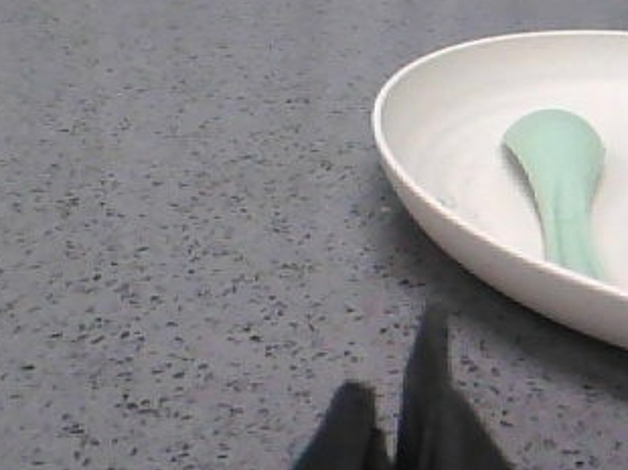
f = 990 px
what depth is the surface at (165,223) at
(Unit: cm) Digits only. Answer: 30.6
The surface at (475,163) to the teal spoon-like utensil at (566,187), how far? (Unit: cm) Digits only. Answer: 4.2
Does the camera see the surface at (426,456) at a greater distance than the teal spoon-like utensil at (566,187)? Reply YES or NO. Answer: NO
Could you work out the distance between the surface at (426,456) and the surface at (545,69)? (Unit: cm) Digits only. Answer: 31.7
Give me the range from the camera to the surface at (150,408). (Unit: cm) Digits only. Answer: 22.9
